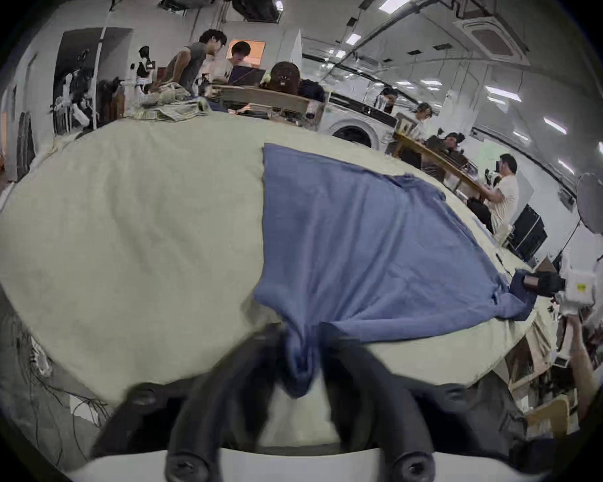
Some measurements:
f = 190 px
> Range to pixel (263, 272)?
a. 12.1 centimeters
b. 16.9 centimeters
b. 16.9 centimeters
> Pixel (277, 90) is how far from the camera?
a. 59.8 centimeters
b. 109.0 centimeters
b. 109.0 centimeters
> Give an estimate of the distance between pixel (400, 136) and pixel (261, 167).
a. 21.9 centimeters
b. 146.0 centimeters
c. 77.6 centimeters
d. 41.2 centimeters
b. 146.0 centimeters
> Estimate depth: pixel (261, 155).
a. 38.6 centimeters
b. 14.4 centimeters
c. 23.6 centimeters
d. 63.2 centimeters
a. 38.6 centimeters
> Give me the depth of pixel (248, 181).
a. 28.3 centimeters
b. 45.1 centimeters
a. 28.3 centimeters
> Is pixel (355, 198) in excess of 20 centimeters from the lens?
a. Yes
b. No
a. Yes
